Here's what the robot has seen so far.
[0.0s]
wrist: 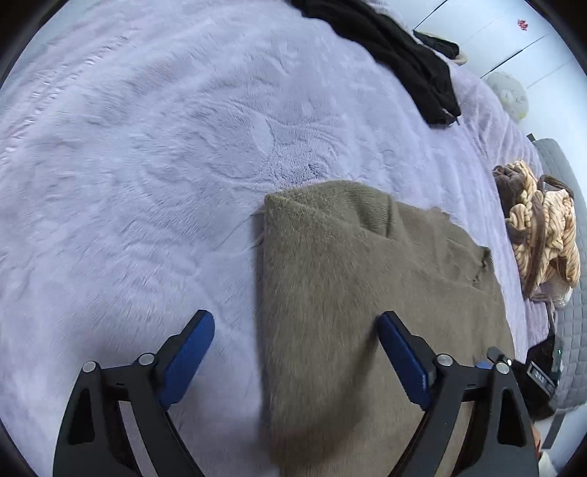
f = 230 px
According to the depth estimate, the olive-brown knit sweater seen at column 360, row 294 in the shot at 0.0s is 11.8cm from the camera.
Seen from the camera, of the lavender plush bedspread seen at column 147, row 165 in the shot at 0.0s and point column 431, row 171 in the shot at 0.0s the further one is point column 431, row 171 in the shot at 0.0s.
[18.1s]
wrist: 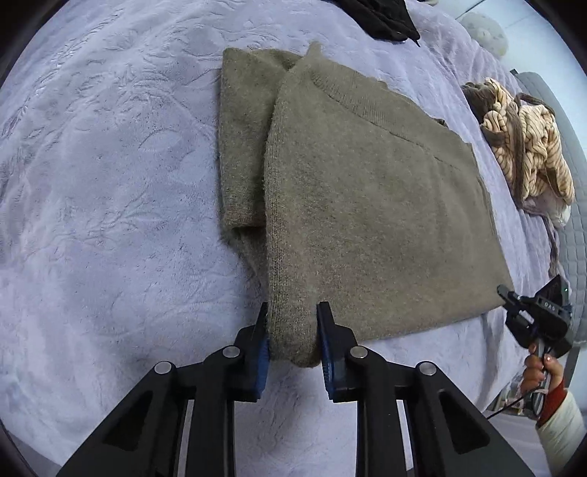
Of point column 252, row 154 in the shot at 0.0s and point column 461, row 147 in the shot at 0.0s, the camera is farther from point column 461, row 147 in the shot at 0.0s.
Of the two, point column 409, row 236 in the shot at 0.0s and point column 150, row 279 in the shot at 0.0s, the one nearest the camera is point column 150, row 279 in the shot at 0.0s.
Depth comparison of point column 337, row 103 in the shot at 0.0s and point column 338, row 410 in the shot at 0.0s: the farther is point column 337, row 103 in the shot at 0.0s.
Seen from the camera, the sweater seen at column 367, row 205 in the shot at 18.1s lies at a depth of 17.3cm.
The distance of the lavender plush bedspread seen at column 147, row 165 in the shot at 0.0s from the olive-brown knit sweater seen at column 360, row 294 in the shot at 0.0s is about 13.6cm.
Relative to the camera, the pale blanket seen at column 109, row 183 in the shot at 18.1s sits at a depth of 11.0cm.
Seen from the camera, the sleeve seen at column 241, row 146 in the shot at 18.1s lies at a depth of 13.7cm.
